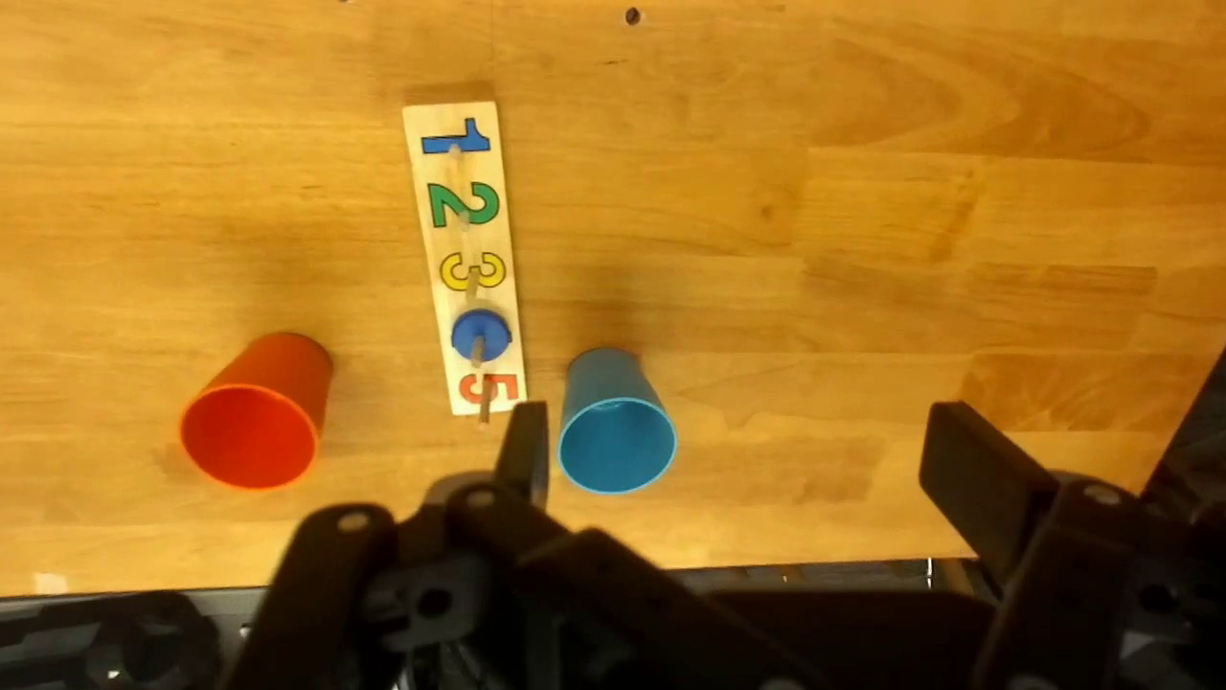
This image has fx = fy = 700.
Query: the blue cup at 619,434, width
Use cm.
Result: Approx. 7.6 cm
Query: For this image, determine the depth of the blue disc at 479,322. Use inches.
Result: Approx. 18.3 in
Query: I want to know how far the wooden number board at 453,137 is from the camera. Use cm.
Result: Approx. 42.0 cm
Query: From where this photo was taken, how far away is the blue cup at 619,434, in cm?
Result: Approx. 49.8 cm
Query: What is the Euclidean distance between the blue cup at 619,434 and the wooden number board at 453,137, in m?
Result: Approx. 0.226 m
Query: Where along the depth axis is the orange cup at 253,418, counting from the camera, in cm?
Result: Approx. 47.3 cm
